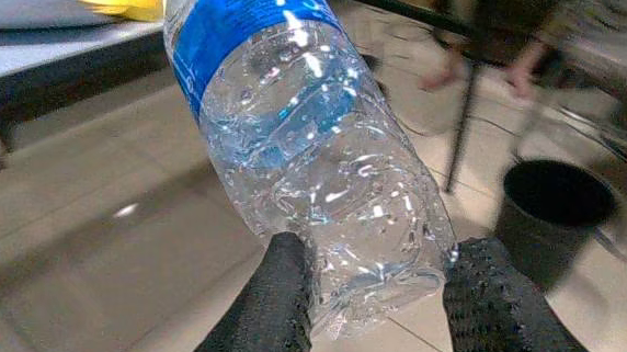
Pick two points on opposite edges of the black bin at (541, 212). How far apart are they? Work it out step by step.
Physical size: about 19.9 cm
Endpoints: (504, 183), (582, 244)
Apparent size = sqrt((582 - 504)^2 + (244 - 183)^2) = 99 px
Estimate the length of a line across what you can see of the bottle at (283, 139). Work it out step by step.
Physical size: about 5.0 cm
Endpoints: (219, 177), (375, 85)
Apparent size = sqrt((375 - 219)^2 + (177 - 85)^2) = 181 px
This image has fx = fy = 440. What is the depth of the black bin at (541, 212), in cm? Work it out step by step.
Distance = focal length * physical size / apparent size = 440 * 19.9 / 99 = 88.4 cm
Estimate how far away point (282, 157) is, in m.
0.11
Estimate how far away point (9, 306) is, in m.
0.95
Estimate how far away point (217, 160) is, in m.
0.12
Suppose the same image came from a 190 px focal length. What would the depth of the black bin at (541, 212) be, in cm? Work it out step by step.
Distance = focal length * physical size / apparent size = 190 * 19.9 / 99 = 38.2 cm
